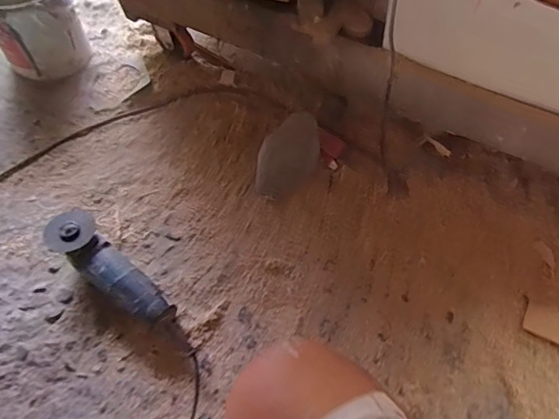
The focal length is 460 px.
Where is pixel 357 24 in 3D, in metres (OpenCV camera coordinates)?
(0.142, -0.335, 0.797)

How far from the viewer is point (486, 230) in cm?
84.9

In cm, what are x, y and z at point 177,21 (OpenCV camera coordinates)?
(-22.5, -43.2, 107.4)

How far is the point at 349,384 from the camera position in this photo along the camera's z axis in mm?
420

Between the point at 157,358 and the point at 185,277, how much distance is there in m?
0.145

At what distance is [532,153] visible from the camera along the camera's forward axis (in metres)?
0.735

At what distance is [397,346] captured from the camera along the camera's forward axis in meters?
0.790

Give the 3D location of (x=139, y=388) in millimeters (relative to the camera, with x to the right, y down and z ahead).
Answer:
(-218, 289, 821)

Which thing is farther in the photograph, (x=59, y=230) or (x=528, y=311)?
(x=59, y=230)

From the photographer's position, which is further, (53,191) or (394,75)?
(53,191)

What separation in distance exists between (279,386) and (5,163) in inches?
36.08

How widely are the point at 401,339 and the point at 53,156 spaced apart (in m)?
0.837

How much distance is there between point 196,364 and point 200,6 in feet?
2.473

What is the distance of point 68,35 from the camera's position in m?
1.142

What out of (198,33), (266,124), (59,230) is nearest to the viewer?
(59,230)

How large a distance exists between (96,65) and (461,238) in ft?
3.212

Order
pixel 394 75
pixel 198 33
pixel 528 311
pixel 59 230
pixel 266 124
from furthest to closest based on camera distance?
1. pixel 198 33
2. pixel 266 124
3. pixel 59 230
4. pixel 528 311
5. pixel 394 75

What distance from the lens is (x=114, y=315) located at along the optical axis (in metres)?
0.874

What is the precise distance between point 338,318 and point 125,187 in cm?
52.1

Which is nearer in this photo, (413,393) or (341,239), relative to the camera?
(413,393)

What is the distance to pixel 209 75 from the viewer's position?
108.7 cm

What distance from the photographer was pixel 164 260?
92.6 centimetres

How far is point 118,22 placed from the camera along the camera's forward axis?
1266 mm
